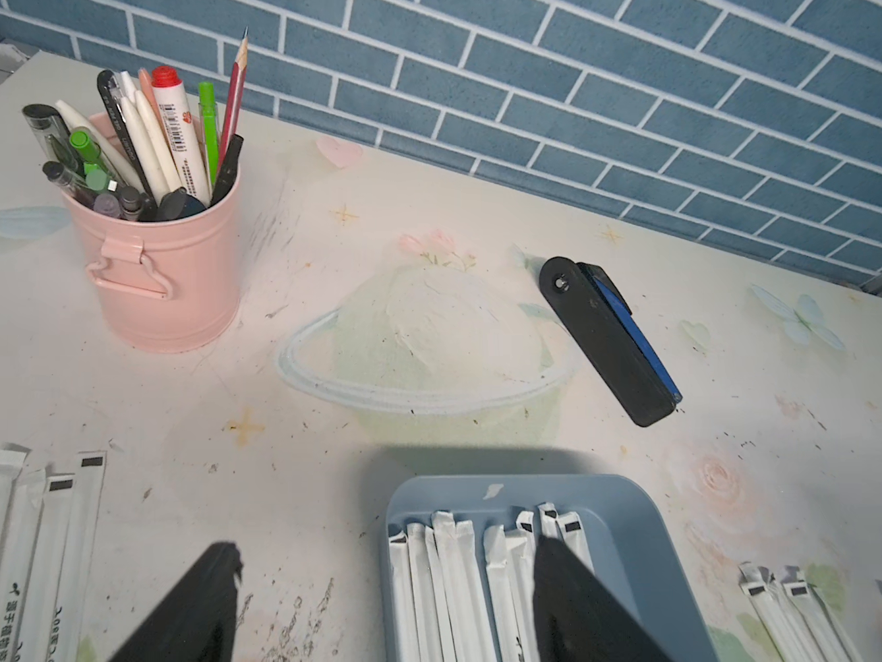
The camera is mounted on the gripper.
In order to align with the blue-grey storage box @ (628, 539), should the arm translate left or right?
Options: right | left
right
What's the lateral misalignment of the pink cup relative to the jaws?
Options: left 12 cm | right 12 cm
left 12 cm
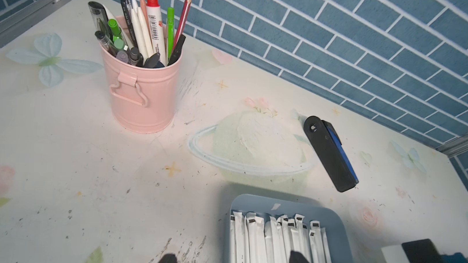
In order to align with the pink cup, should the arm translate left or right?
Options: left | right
left
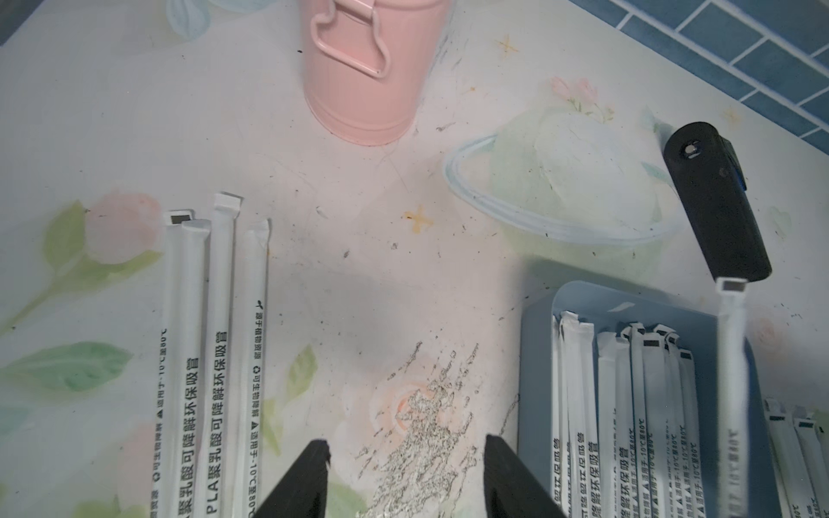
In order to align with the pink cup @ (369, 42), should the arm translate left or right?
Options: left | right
left
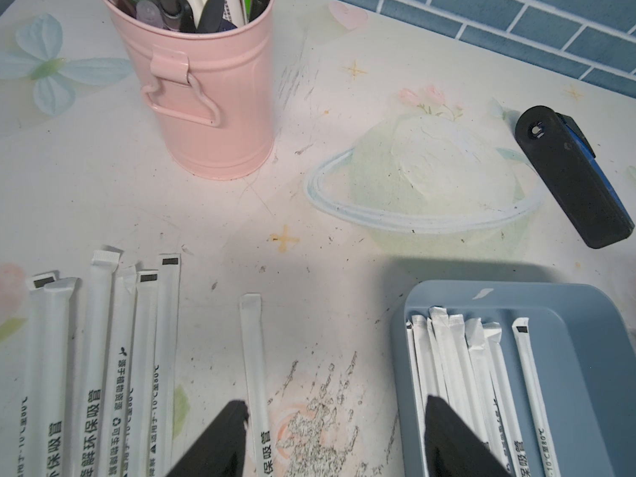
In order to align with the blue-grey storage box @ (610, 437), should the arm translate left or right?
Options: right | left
right
